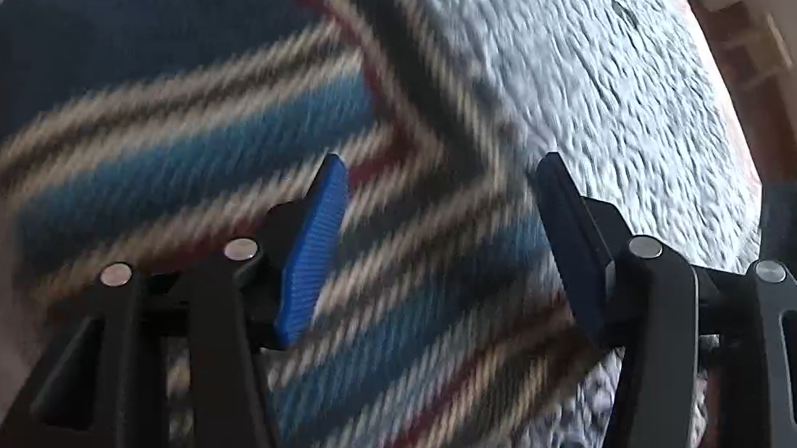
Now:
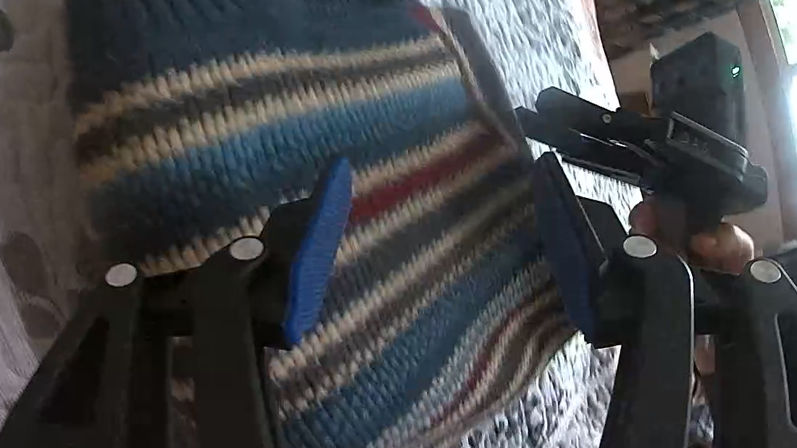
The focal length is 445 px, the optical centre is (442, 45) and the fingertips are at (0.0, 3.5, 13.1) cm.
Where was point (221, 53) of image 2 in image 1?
[112, 87]
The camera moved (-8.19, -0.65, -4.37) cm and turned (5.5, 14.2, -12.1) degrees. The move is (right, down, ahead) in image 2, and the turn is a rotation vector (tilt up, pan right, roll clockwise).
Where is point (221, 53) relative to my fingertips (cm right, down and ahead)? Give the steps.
Same point in image 1: (112, 87)
Lens distortion: too large to triangulate
Depth ≈ 14.8 cm
Right of the camera ≈ -8.1 cm
Down from the camera ≈ 0.3 cm
From the fingertips = (right, down, depth) − fingertips = (-8.1, 0.3, 14.8) − (0.0, 3.5, 13.1) = (-8.1, -3.2, 1.7) cm
Is that point where the fingertips would close? no
